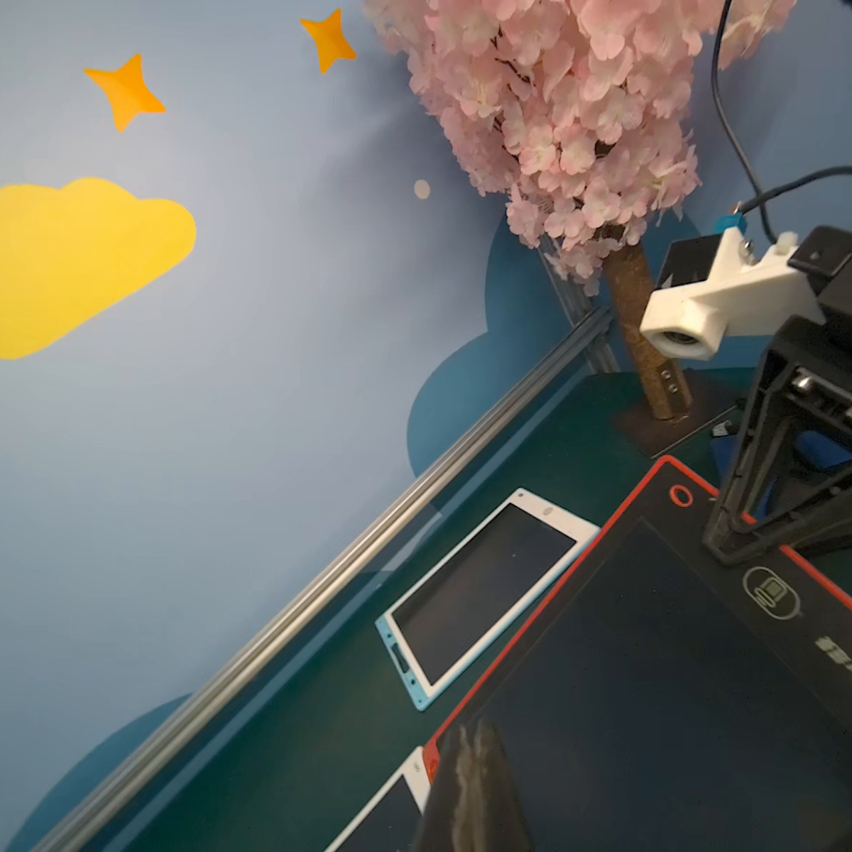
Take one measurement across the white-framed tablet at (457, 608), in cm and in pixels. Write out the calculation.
True size: about 26.8 cm
Opposite edges: (396, 668), (560, 508)
Size in pixels = sqrt((560 - 396)^2 + (668 - 508)^2) = 229 px
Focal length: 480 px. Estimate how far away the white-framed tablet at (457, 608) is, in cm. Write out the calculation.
Depth = focal length * true size / size in pixels = 480 * 26.8 / 229 = 56.2 cm
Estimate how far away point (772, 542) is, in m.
0.17
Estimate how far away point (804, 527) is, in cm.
16.7
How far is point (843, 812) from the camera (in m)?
0.14
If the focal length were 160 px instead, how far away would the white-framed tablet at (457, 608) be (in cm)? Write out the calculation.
Depth = focal length * true size / size in pixels = 160 * 26.8 / 229 = 18.7 cm
